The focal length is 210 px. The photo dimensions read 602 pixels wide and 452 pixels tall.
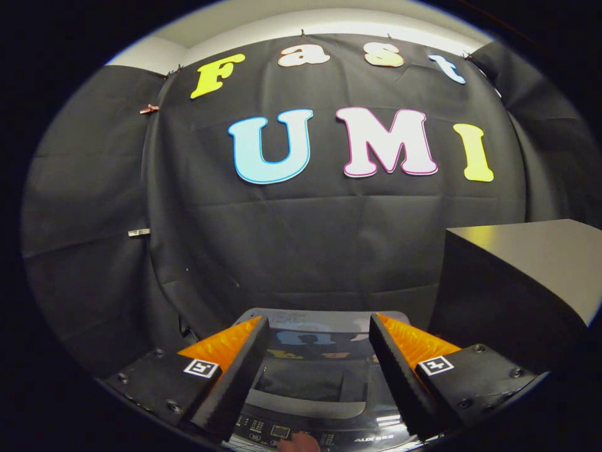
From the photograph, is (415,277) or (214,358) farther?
(415,277)

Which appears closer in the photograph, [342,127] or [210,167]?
[342,127]

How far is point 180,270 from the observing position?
0.786 m

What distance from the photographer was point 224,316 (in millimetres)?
804

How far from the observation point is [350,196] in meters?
0.655

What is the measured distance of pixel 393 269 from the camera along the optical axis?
0.664m

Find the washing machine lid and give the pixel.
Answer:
(316, 370)

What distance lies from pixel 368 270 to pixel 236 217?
51.2 centimetres

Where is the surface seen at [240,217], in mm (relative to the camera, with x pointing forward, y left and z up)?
(703, 214, 35)

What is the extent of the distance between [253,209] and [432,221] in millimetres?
635

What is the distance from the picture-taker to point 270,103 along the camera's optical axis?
0.641 metres

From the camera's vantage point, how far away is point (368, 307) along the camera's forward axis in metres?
0.695

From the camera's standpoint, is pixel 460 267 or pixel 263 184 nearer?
pixel 460 267

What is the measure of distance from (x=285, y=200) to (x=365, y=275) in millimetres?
408

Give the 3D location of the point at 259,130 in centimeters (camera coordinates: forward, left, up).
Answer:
(65.7, 15.8, 39.4)

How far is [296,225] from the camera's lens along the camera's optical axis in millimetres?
686

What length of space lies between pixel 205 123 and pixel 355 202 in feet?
2.294

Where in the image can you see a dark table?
(529,263)

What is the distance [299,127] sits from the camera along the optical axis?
641mm
